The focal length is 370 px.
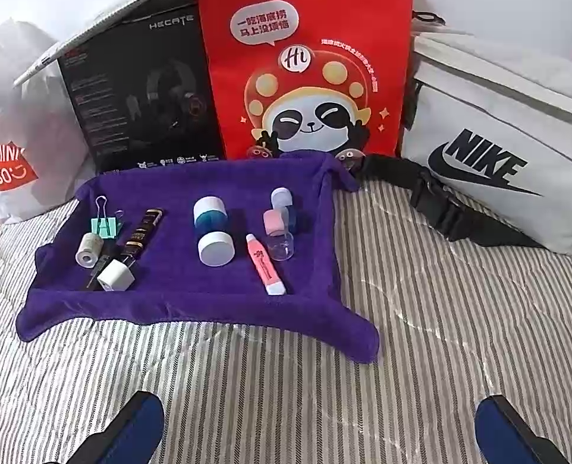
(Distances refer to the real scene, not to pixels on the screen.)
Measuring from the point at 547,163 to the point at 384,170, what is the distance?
202mm

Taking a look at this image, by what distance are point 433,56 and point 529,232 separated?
0.229m

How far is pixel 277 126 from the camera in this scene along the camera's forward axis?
441 mm

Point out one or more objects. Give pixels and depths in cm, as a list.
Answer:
- dark tube [140, 235]: 40.8 cm
- pink highlighter [266, 265]: 35.1 cm
- small pink-capped bottle [276, 229]: 38.3 cm
- green binder clip [104, 226]: 42.4 cm
- red paper bag [306, 60]: 38.7 cm
- striped bedding [313, 393]: 27.0 cm

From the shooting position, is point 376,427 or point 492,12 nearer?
point 376,427

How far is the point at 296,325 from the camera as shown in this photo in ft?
0.998

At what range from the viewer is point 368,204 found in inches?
16.89

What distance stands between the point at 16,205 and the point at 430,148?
0.607 m

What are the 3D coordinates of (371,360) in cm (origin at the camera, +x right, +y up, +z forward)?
(7.0, -10.4, 27.8)

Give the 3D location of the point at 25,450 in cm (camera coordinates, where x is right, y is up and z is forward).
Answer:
(-26.3, -19.4, 24.0)

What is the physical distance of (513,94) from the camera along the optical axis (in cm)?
31.3

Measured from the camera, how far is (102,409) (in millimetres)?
274

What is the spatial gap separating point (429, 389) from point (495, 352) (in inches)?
2.96

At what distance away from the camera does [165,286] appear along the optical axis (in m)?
0.362

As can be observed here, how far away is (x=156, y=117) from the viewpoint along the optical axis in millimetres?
459

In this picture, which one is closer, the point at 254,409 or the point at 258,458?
the point at 258,458

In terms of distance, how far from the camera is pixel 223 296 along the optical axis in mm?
303

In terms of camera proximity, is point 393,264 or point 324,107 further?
point 324,107
